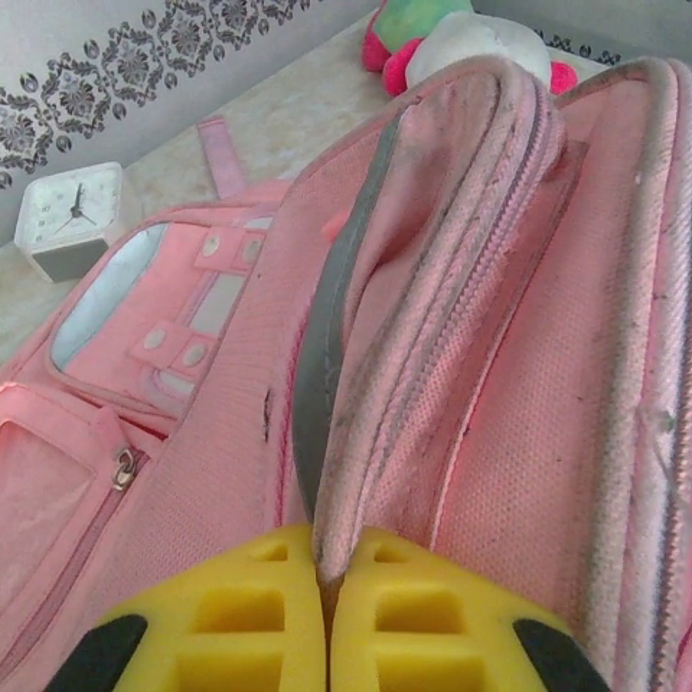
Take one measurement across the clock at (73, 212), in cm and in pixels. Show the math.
True size ≈ 10.6 cm
Endpoints: (27, 259), (120, 166)
Size in pixels = √((120 − 27)² + (259 − 166)²) = 132 px
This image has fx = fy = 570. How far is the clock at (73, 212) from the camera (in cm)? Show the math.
Distance = focal length × true size ÷ size in pixels = 570 × 10.6 ÷ 132 = 45.8 cm
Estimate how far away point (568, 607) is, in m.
0.077
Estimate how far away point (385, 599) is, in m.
0.071
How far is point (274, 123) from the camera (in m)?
0.547
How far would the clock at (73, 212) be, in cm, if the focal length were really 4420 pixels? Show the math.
Distance = focal length × true size ÷ size in pixels = 4420 × 10.6 ÷ 132 = 354.9 cm
